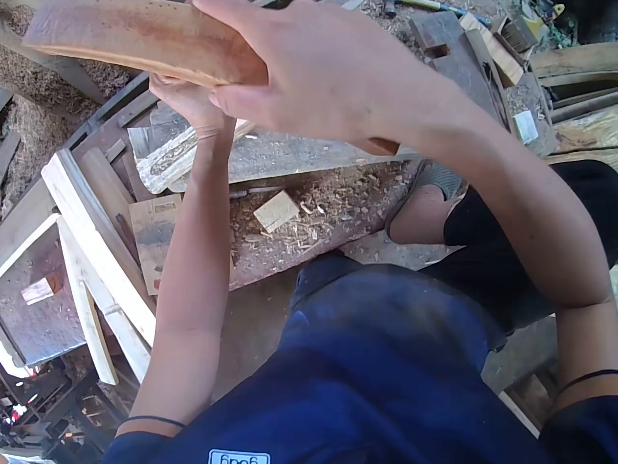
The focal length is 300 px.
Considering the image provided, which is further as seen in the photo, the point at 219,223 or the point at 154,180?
the point at 154,180

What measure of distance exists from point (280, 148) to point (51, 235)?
2.229 ft

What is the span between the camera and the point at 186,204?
27.4 cm

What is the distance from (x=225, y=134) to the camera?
26.7 cm

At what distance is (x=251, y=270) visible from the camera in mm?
626

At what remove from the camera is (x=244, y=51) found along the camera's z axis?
0.496ft

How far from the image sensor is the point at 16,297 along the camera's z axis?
64.7 centimetres

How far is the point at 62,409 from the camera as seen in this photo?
1006mm

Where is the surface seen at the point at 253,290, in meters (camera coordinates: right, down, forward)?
(-0.243, 0.257, 1.287)

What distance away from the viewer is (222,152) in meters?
0.27

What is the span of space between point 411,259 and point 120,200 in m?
1.13

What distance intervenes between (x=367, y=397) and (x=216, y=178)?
0.23 meters

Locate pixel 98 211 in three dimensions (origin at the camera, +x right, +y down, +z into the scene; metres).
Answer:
(-0.432, -0.051, 0.512)

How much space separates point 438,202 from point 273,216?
30.6 cm

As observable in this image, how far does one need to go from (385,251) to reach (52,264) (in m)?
1.24

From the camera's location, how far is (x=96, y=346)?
646mm

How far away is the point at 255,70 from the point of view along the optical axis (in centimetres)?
15.5

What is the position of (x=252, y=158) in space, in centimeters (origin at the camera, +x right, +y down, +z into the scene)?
(-8.2, -11.1, 43.8)

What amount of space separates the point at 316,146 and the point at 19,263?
3.165 feet
